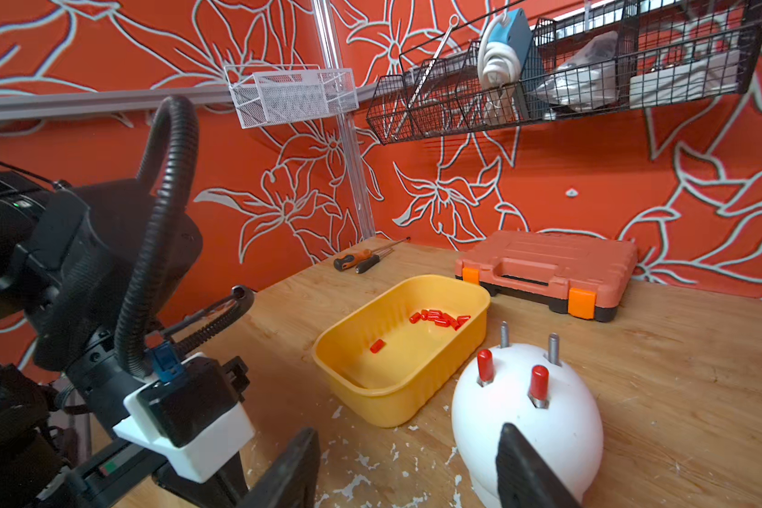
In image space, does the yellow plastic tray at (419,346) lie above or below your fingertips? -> above
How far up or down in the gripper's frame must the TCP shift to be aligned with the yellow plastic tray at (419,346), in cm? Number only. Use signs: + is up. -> -22.6
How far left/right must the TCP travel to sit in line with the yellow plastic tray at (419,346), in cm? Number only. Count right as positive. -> 1.4
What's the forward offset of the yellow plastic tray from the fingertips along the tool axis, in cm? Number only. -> 31.0
